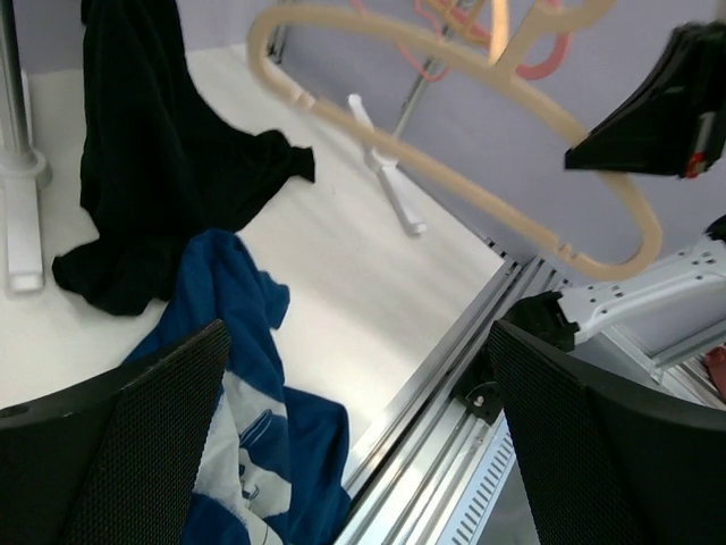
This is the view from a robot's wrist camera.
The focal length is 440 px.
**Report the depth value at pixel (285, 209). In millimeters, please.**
686 mm.

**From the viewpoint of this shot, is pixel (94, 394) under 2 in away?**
No.

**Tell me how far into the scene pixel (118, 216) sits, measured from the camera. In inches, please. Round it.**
18 in.

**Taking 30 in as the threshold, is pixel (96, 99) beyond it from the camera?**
No.

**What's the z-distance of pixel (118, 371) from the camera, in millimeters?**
98 mm.

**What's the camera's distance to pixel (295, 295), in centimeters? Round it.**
60 cm.

